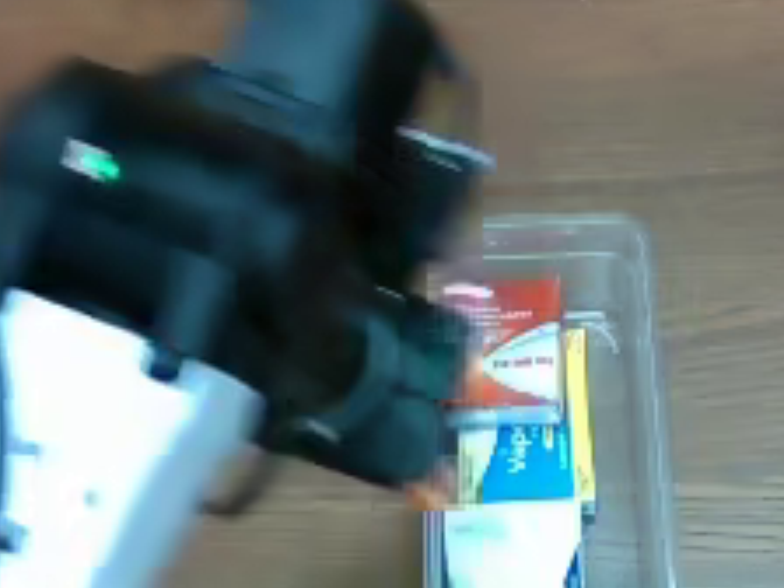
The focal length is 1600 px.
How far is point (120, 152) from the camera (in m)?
0.397
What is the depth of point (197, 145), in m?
0.398
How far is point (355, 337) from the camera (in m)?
0.521
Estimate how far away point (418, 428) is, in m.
0.566
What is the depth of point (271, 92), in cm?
46.0
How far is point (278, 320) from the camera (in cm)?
42.0
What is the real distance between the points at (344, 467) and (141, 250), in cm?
20.1
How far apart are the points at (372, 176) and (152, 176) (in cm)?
10.5
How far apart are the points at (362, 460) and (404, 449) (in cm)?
1.6
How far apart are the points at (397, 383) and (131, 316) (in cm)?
18.3
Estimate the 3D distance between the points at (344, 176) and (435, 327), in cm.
9.7
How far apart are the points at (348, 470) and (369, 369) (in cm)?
5.7
